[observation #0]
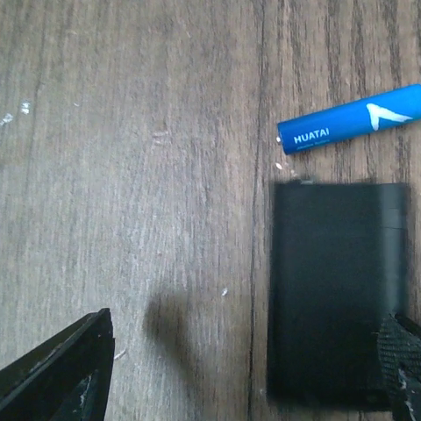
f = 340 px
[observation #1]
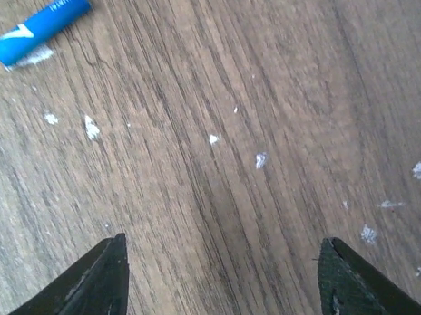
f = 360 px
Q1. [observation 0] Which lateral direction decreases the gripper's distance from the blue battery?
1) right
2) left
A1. 1

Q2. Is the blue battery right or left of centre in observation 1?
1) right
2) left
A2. 2

